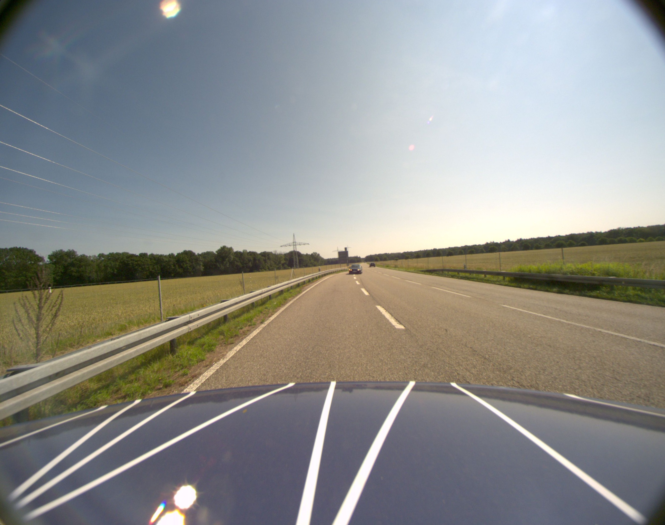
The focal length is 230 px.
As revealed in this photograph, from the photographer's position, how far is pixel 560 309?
25.6 feet

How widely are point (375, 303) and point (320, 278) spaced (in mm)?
15246

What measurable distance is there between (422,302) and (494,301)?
9.51 ft

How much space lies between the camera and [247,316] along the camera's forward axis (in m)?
7.51

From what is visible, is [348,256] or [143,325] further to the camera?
[348,256]

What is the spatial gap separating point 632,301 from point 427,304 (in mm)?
6739

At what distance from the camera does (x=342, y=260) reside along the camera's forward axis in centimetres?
6216

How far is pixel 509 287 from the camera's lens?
13.6m

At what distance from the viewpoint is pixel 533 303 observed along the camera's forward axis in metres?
8.67

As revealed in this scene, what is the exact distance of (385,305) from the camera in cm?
916

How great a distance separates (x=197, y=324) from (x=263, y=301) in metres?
4.07

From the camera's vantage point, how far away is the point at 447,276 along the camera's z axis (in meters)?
21.6

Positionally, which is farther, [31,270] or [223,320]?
[223,320]

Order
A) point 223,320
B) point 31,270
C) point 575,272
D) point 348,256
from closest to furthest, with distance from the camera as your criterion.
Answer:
point 31,270
point 223,320
point 575,272
point 348,256

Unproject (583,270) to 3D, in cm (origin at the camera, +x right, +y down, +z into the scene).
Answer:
(1204, 23, 1127)

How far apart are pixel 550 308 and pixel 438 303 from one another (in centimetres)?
344

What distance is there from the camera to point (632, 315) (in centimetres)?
679

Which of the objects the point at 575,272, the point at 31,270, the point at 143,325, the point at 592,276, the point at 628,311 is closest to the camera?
the point at 31,270

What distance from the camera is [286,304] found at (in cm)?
971

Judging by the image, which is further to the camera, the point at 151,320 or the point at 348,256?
the point at 348,256

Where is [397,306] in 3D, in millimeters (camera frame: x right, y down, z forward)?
(2392, 1571, 8781)

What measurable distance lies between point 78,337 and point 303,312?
32.2 feet

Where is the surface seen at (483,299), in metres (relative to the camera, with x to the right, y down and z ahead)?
(6.52, 1.47, 10.15)
